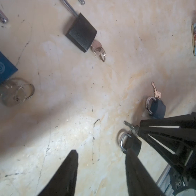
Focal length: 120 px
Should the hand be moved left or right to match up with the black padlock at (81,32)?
left
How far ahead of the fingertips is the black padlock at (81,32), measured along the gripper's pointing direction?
8.7 cm
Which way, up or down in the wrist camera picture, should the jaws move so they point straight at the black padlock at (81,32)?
up
